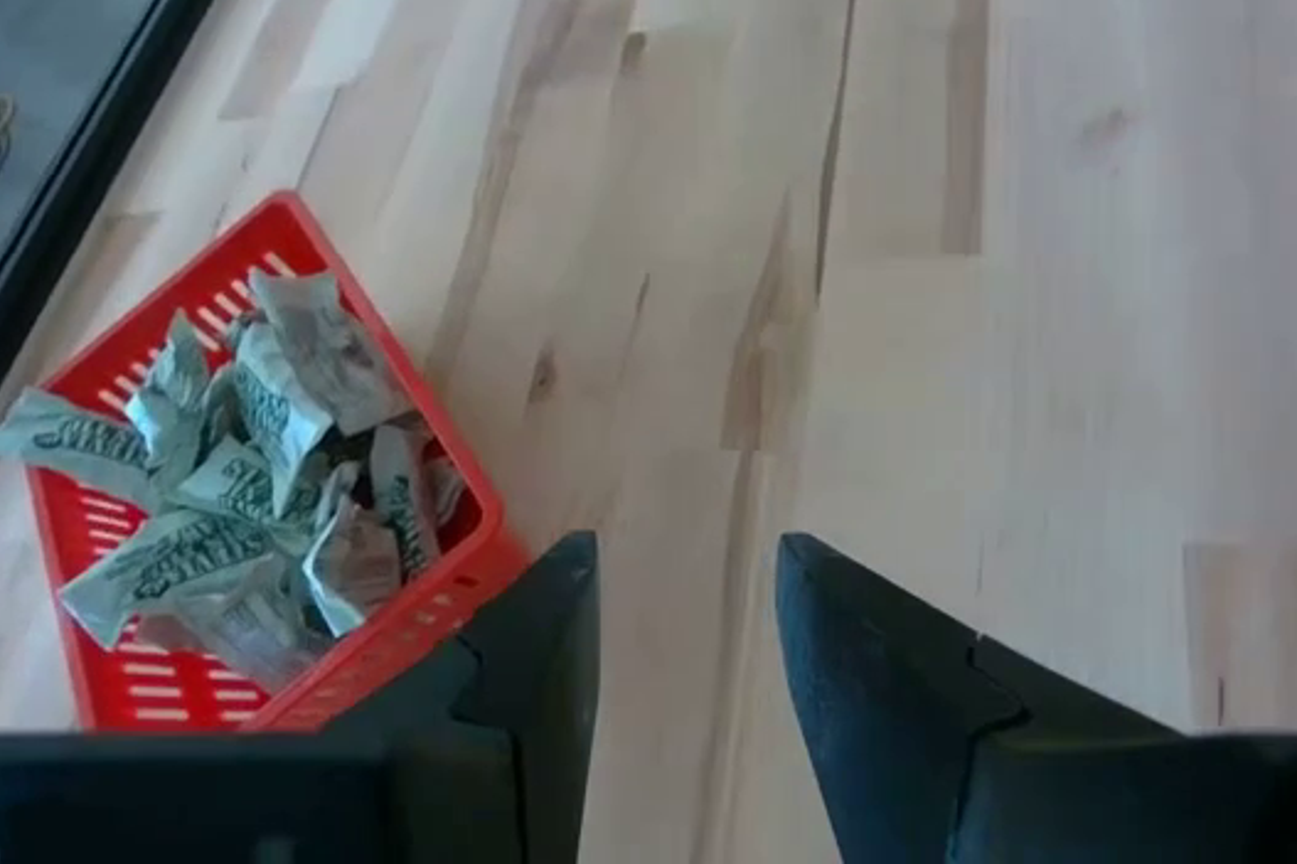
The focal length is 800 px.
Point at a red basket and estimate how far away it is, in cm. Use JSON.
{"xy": [148, 690], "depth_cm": 20.3}
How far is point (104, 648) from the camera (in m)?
0.19
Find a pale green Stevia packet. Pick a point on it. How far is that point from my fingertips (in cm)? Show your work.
Where the fingertips would meet: at (691, 567), depth ≈ 11.0 cm
Pale green Stevia packet: at (60, 436), depth ≈ 23.7 cm
Forward = object depth - fingertip depth = 23.7 - 11.0 = 12.7 cm
Right of the fingertips ≈ -17.7 cm
Down from the fingertips ≈ -1.6 cm
Distance = sqrt(forward^2 + right^2 + down^2) = sqrt(12.7^2 + (-17.7)^2 + (-1.6)^2) = 21.8 cm
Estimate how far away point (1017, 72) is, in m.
0.24
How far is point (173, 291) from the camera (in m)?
0.25
